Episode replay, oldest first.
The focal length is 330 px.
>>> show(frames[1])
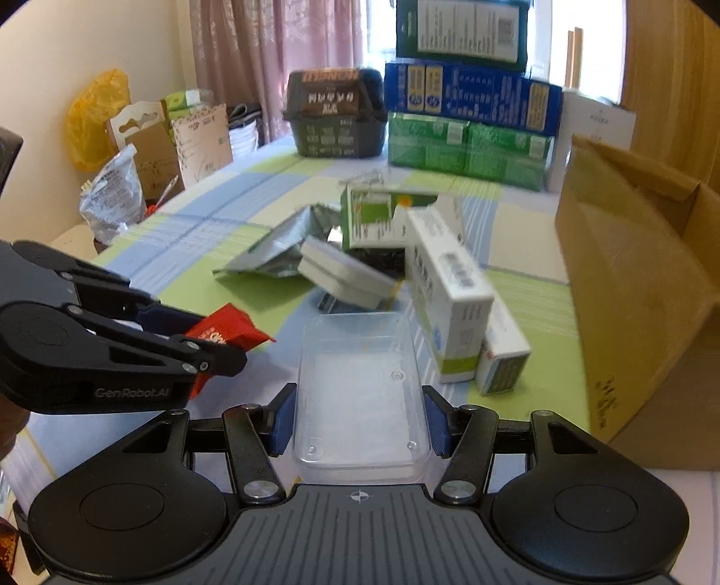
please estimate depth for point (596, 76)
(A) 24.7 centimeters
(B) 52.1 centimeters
B
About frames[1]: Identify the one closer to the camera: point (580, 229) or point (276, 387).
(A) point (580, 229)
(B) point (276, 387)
B
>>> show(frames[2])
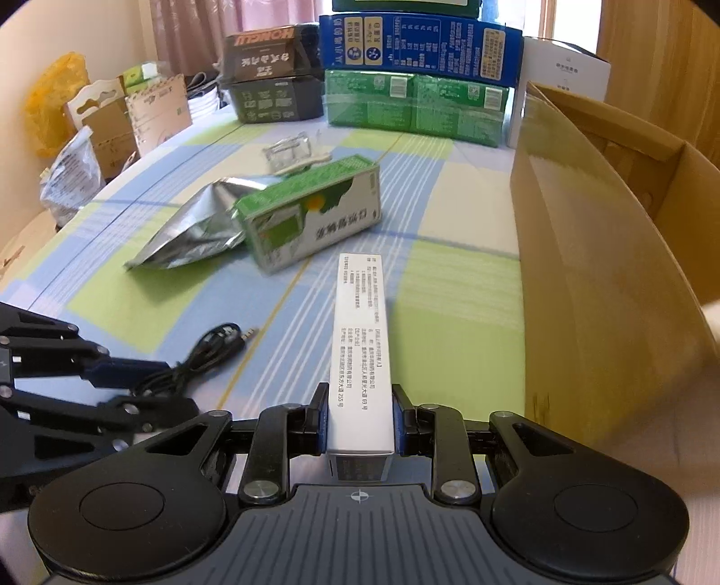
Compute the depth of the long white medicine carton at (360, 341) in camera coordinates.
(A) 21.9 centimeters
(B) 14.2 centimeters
B
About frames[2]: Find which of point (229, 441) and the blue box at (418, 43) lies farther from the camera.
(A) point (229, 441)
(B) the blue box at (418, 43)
B
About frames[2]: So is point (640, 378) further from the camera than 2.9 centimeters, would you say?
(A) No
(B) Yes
B
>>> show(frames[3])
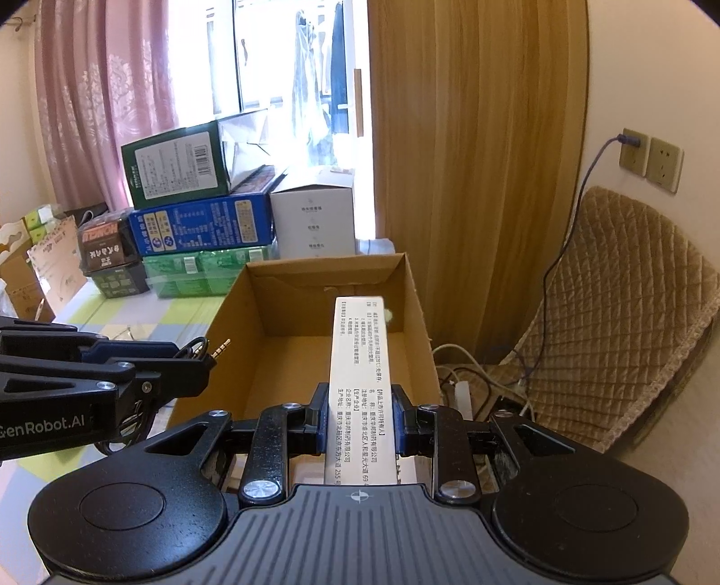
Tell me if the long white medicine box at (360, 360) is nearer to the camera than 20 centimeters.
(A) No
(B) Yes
B
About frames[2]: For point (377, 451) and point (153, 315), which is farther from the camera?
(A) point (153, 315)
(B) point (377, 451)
A
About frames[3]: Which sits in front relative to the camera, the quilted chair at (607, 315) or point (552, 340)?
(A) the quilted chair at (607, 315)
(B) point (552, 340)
A
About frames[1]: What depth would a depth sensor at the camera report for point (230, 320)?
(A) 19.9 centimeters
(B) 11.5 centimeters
A
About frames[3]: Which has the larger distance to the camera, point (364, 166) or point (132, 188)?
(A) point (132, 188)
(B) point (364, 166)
B
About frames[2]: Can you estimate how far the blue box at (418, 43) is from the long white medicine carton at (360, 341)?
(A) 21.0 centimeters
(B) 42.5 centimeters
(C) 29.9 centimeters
B
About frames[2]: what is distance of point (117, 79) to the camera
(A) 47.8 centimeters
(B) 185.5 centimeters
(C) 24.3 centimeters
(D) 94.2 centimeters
D
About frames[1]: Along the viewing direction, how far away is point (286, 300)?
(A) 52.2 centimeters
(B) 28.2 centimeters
B
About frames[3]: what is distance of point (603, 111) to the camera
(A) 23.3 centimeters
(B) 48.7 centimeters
B
